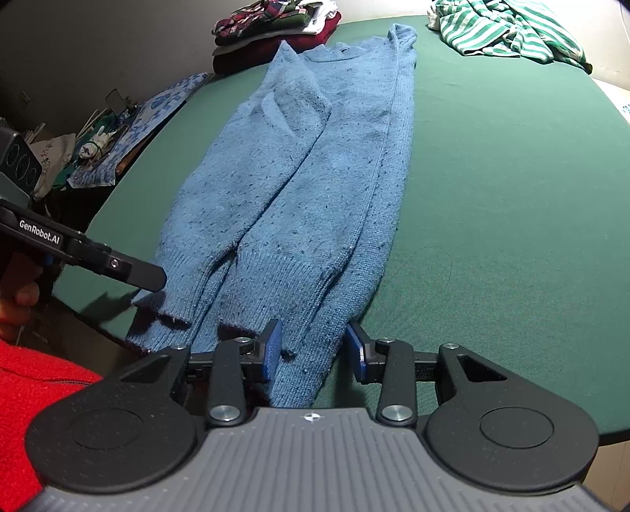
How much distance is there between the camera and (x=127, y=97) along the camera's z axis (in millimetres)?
892

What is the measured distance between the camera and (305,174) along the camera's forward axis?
0.24 metres

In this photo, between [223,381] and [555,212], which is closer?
[223,381]

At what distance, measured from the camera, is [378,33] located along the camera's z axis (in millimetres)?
465

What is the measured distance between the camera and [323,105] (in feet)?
0.90

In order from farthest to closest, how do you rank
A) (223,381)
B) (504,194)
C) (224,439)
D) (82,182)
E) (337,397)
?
(82,182), (504,194), (337,397), (223,381), (224,439)

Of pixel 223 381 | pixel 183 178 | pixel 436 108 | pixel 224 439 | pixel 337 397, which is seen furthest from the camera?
pixel 183 178

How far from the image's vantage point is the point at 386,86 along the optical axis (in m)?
0.28

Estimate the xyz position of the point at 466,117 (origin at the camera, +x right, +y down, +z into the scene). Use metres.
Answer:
(0.155, -0.142, 0.246)

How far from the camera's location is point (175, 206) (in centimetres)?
25.7

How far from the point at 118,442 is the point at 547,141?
0.34 metres

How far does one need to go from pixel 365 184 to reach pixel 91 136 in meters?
1.03

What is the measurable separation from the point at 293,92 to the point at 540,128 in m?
0.27

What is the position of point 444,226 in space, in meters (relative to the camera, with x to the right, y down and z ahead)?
(0.091, -0.021, 0.190)

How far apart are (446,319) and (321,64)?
444 millimetres

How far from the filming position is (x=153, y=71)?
30.78 inches

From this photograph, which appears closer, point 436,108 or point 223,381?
point 223,381

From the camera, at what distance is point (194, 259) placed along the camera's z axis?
0.21 m

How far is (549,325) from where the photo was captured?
0.13 meters

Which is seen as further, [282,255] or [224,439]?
[282,255]

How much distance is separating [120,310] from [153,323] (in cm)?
8.6

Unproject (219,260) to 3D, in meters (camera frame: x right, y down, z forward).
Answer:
(-0.070, 0.002, 0.209)

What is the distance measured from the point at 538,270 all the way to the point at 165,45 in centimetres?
109.6
